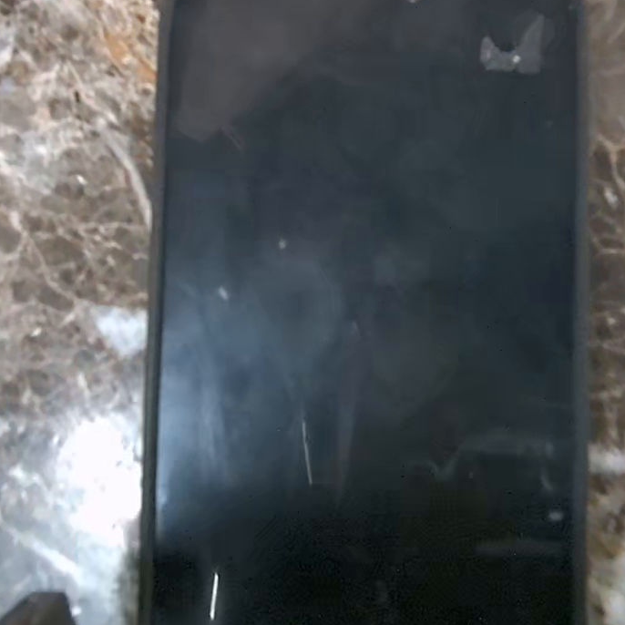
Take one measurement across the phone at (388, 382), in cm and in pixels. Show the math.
True size ≈ 7.5 cm
Edge pixels: (146, 379), (584, 386)
Apparent size = √((584 − 146)² + (386 − 379)²) = 438 px
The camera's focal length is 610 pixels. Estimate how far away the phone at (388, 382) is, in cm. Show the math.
Depth = focal length × true size ÷ apparent size = 610 × 7.5 ÷ 438 = 10.4 cm
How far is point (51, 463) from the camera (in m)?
0.11
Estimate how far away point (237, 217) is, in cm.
10.7
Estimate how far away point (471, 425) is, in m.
0.10
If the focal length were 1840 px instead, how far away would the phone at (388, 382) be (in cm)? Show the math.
Depth = focal length × true size ÷ apparent size = 1840 × 7.5 ÷ 438 = 31.5 cm
